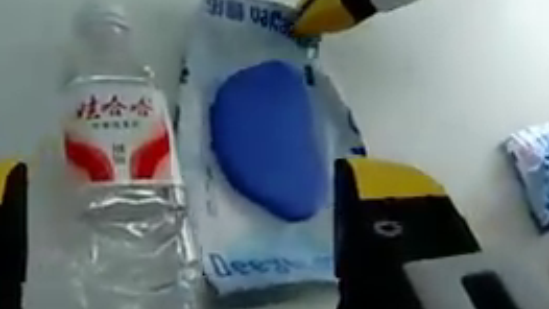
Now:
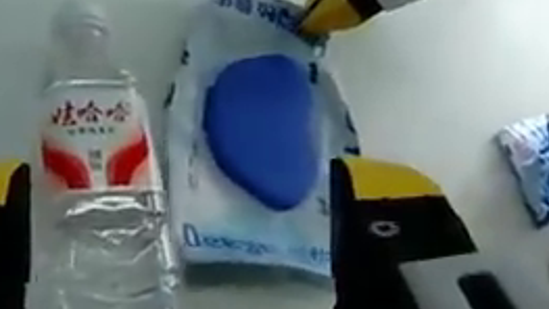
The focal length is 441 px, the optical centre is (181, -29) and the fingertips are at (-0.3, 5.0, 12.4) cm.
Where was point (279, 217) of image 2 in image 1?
[291, 228]
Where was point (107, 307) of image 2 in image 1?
[127, 301]
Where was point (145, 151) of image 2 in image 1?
[167, 146]
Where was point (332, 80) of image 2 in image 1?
[330, 82]
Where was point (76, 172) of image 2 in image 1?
[99, 164]
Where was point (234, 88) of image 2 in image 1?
[238, 98]
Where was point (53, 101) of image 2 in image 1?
[76, 95]
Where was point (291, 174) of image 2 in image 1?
[295, 178]
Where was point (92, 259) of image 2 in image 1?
[115, 252]
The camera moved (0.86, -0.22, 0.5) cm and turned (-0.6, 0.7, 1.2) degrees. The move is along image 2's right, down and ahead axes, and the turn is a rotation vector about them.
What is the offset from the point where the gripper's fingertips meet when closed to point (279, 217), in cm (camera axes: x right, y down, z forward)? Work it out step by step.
Match in image 1: (291, 228)
Lens distortion: too large to triangulate
Depth by eye ≈ 21.0 cm
Right of the camera ≈ 5.4 cm
Down from the camera ≈ 13.4 cm
Offset = (right, down, depth) - fingertips = (5.4, 13.4, 21.0) - (-0.3, 5.0, 12.4) = (5.7, 8.4, 8.6) cm
Between the fingers? no
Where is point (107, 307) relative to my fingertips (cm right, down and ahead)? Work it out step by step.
Match in image 1: (127, 301)
Lens distortion: too large to triangulate
Depth by eye ≈ 13.8 cm
Right of the camera ≈ -3.0 cm
Down from the camera ≈ 13.5 cm
Offset = (right, down, depth) - fingertips = (-3.0, 13.5, 13.8) - (-0.3, 5.0, 12.4) = (-2.7, 8.5, 1.4) cm
Between the fingers? no
